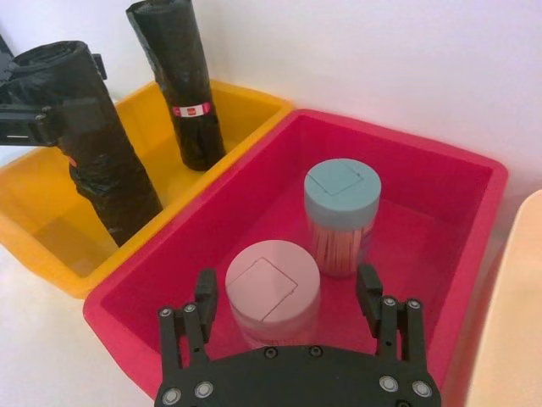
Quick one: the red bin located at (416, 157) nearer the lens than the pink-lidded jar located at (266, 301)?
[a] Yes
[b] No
b
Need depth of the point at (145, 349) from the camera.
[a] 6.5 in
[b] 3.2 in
a
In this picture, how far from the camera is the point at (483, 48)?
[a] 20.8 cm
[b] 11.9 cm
a
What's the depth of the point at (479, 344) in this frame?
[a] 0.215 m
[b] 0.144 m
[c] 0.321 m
b
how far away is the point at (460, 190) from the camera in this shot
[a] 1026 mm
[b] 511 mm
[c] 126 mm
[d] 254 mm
d
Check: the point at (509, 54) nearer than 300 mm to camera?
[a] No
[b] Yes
b
